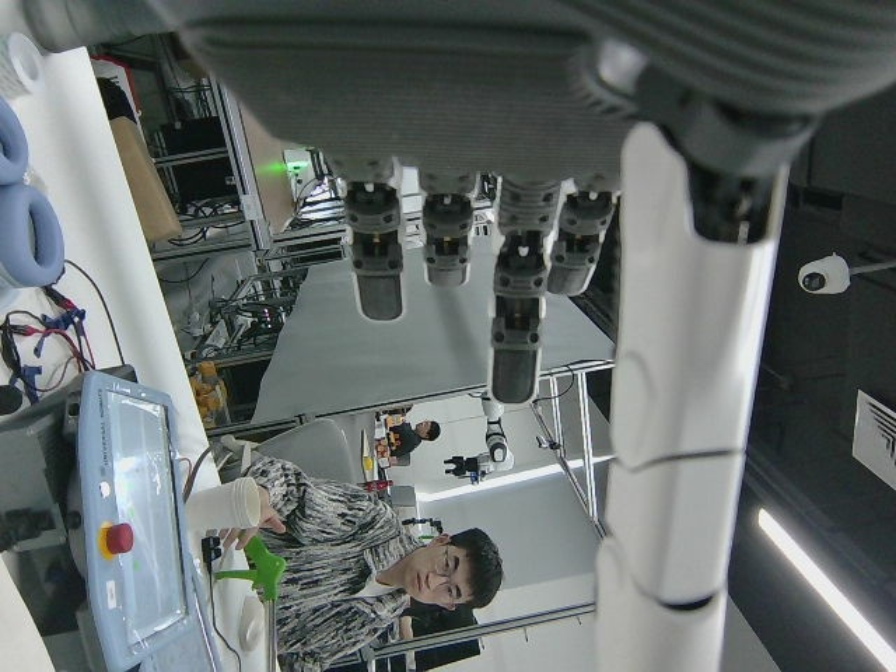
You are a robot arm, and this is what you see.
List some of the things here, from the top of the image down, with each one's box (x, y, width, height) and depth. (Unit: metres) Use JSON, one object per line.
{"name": "white tape roll", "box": [0, 32, 45, 67], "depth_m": 0.754}
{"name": "blue foam roll", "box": [0, 97, 28, 88], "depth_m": 0.580}
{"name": "blue foam roll", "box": [0, 183, 64, 104], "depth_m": 0.595}

